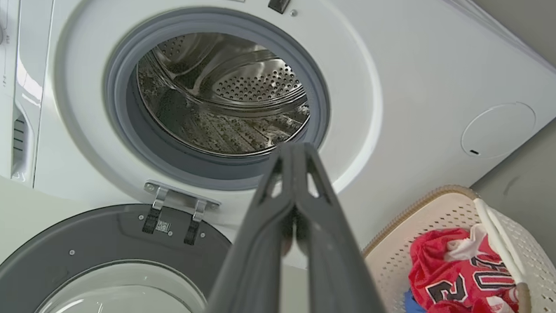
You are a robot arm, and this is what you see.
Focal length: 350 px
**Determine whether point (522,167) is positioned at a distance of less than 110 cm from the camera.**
yes

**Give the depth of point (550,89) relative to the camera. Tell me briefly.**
The camera is 47.8 cm from point (550,89).

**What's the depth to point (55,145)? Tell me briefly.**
Roughly 56.5 cm.

